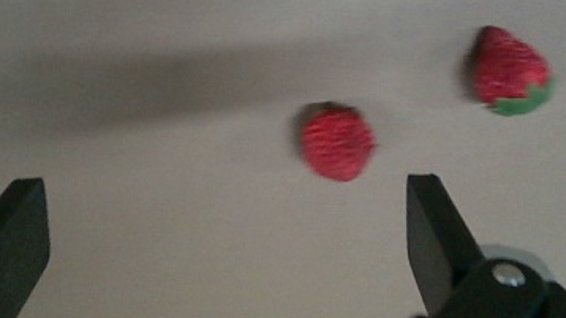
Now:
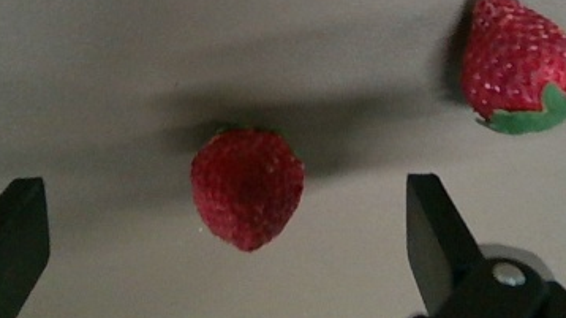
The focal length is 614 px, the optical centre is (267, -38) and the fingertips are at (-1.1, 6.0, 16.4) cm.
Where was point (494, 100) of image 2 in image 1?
[496, 91]
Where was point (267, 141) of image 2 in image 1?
[354, 115]
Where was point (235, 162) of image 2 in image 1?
[338, 125]
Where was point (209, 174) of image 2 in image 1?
[319, 133]
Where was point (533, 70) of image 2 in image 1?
[520, 74]
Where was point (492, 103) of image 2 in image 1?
[495, 93]
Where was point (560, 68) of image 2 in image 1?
[538, 73]
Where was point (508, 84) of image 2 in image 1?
[503, 82]
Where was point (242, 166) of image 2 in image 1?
[342, 129]
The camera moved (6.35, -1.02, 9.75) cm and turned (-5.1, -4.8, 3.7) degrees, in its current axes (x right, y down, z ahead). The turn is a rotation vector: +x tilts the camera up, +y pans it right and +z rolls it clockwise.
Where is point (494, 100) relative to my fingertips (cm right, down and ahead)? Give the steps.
In image 1: (496, 91)
Lens distortion: small
Without the rotation = (496, 91) rotated by (5.1, 4.8, -3.7) degrees = (559, 21)
Disparity in y = 21 − 100 = -79 px
Pixels from centre = 21 − (-38) = 59 px
Depth = (focal length × move down − pixels from centre × move ahead) / disparity = (614 × (-1.02) − 59 × 9.75) / (-79) = (-626.28 − 575.25) / (-79) = -1201.53 / (-79) = 15.2 cm
Right of the camera = (x − centre x) × depth / focal length = (494 − 267) × 15.2 / 614 = 5.6 cm
Down from the camera = (y − centre y) × depth / focal length = (100 − (-38)) × 15.2 / 614 = 3.4 cm
From the fingertips = (right, down, depth) − fingertips = (5.6, 3.4, 15.2) − (-1.1, 6.0, 16.4) = (6.7, -2.6, -1.2) cm
Between the fingers? no
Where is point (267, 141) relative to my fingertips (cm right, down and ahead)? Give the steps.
In image 1: (354, 115)
Lens distortion: small
Without the rotation = (354, 115) rotated by (5.1, 4.8, -3.7) degrees = (413, 53)
Disparity in x = 413 − 267 = 146 px
Pixels from centre = 413 − 267 = 146 px
Depth = (focal length × move right − pixels from centre × move ahead) / disparity = (614 × 6.35 − 146 × 9.75) / 146 = (3898.9 − 1423.5) / 146 = 2475.4 / 146 = 17.0 cm
Right of the camera = (x − centre x) × depth / focal length = (267 − 267) × 17.0 / 614 = 0.0 cm
Down from the camera = (y − centre y) × depth / focal length = (141 − (-38)) × 17.0 / 614 = 5.0 cm
From the fingertips = (right, down, depth) − fingertips = (0.0, 5.0, 17.0) − (-1.1, 6.0, 16.4) = (1.1, -1.0, 0.6) cm
Between the fingers? maybe
